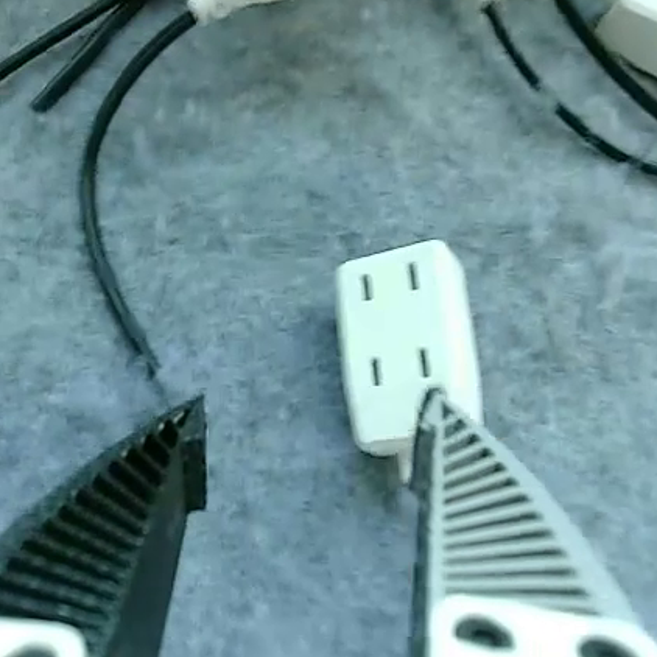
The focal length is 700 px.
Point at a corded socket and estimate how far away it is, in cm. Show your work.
Pixel: (405, 344)
Opposite edges: (341, 372), (475, 353)
Apparent size = √((475 - 341)² + (372 - 353)²) = 135 px
Real size ≈ 3.3 cm
Distance from the camera = focal length × real size / apparent size = 700 × 3.3 / 135 = 17.1 cm
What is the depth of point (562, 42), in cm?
23.5
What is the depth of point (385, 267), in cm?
18.0
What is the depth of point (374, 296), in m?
0.18
